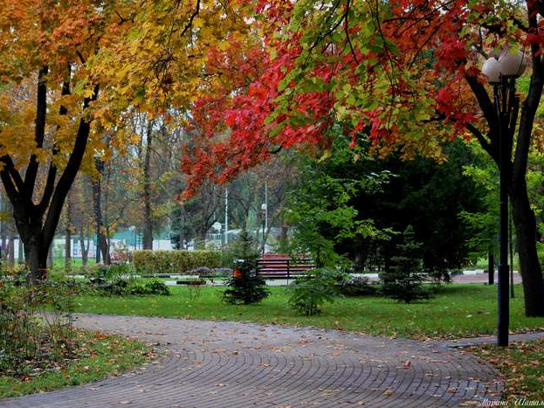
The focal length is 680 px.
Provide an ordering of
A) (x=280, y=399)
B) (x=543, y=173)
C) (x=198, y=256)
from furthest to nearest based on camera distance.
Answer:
(x=198, y=256)
(x=543, y=173)
(x=280, y=399)

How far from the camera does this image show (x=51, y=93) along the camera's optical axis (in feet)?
94.8

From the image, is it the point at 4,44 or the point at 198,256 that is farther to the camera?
the point at 198,256

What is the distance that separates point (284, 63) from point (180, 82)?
2185mm

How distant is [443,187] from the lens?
968 inches

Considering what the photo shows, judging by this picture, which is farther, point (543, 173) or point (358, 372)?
point (543, 173)

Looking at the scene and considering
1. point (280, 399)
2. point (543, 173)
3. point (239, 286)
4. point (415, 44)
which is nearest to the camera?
point (280, 399)

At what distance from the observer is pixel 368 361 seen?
373 inches

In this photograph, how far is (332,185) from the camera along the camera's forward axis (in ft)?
55.3

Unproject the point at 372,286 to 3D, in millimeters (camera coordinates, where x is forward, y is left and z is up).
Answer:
(24126, -3574, -2953)

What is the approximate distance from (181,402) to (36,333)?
365 centimetres

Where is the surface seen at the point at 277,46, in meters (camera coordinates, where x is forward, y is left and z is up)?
(11.34, -0.09, 2.63)

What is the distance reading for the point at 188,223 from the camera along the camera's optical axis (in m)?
54.8

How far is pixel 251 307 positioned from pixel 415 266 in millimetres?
4837

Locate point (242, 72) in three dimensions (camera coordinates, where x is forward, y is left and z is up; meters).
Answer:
(17.11, 0.75, 3.33)

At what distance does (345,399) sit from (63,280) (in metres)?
6.35

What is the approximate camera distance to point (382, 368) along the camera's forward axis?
8929mm

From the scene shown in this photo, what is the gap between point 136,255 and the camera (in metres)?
36.8

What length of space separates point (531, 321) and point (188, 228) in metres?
50.7

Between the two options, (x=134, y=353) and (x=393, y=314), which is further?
(x=393, y=314)

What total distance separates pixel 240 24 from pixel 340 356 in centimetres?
546

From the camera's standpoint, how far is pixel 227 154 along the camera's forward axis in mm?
16886

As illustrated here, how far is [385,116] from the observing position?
9.56 metres
